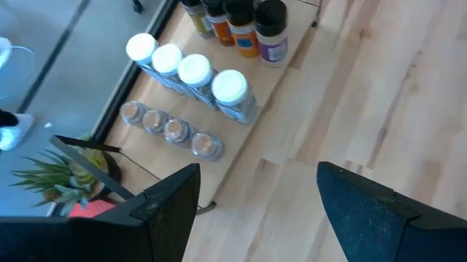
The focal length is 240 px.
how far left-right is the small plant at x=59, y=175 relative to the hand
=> 0.309 m left, more or less.
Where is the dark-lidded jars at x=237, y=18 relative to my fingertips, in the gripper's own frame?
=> Move 0.008 m left, 0.093 m up and 0.264 m forward.
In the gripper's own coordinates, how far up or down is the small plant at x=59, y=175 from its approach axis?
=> The up/down move of the end effector in its own frame that lines it up with the small plant at x=59, y=175 is 0.147 m down.
